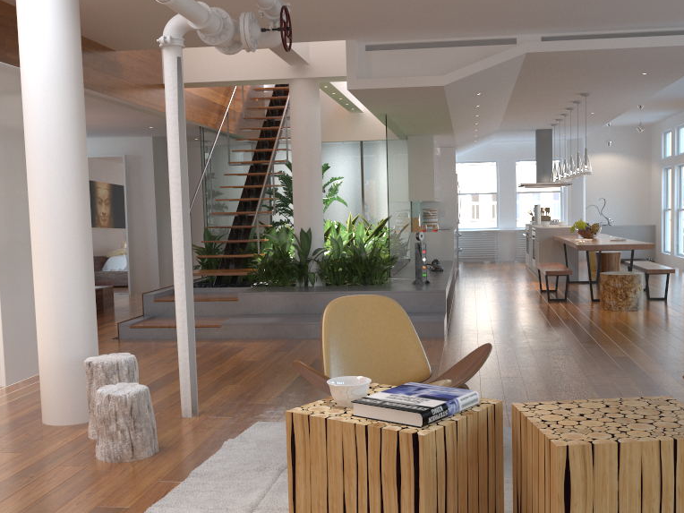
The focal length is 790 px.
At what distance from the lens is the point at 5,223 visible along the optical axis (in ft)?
18.9

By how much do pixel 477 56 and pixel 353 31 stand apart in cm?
117

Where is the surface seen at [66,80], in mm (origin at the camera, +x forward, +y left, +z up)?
(4505, 1516, 972)

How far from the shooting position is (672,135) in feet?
46.1

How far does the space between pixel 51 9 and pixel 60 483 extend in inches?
99.4

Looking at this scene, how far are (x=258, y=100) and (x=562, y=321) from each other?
20.0 ft

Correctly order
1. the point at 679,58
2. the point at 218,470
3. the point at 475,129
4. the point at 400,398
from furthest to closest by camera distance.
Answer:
the point at 475,129 > the point at 679,58 > the point at 218,470 > the point at 400,398

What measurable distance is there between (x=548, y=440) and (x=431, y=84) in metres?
5.35

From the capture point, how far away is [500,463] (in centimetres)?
266

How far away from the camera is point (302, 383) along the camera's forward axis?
214 inches

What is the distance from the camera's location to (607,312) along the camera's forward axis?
8.42 meters

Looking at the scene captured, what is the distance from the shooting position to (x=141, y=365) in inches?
248

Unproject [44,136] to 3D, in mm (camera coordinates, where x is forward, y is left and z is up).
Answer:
(4473, 1628, 656)

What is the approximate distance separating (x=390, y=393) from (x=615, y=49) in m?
5.36

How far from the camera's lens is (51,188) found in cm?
449

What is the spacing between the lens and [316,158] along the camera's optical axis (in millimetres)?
8558

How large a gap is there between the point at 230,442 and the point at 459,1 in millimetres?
3713

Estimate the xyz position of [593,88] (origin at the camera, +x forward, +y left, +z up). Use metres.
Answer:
(9.19, -2.94, 1.97)

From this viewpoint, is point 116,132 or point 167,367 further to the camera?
point 116,132

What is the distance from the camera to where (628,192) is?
625 inches

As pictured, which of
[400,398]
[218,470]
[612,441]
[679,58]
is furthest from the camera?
[679,58]

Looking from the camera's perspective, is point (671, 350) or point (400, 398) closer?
point (400, 398)

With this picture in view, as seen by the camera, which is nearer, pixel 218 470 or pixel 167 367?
pixel 218 470
